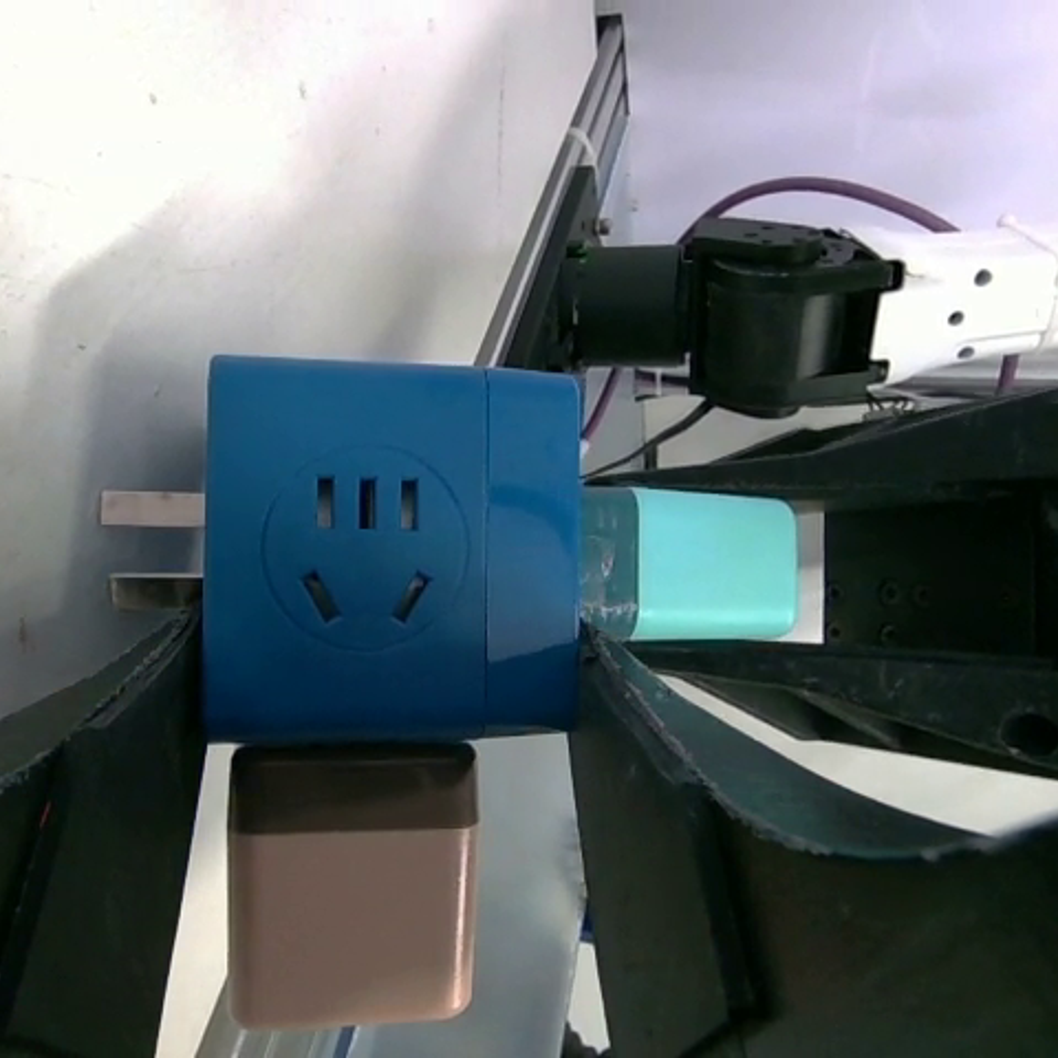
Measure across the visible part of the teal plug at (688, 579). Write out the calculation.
Real size ≈ 2.6 cm
Edges: (688, 492), (688, 638)
Size in the image = 638 − 492 = 146 px
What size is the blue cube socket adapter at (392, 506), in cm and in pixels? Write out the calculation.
Real size ≈ 5.6 cm
Edges: (388, 740), (395, 367)
Size in the image = √((395 − 388)² + (740 − 367)²) = 373 px
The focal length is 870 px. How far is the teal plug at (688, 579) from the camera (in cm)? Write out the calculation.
Depth = focal length × real size / size in the image = 870 × 2.6 / 146 = 15.5 cm
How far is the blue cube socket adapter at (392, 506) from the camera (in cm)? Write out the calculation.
Depth = focal length × real size / size in the image = 870 × 5.6 / 373 = 13.1 cm
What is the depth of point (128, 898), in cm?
10.3
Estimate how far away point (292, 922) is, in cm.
13.7
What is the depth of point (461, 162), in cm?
32.1
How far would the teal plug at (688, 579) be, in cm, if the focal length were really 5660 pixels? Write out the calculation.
Depth = focal length × real size / size in the image = 5660 × 2.6 / 146 = 100.8 cm
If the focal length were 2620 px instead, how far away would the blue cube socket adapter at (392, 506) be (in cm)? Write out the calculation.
Depth = focal length × real size / size in the image = 2620 × 5.6 / 373 = 39.3 cm
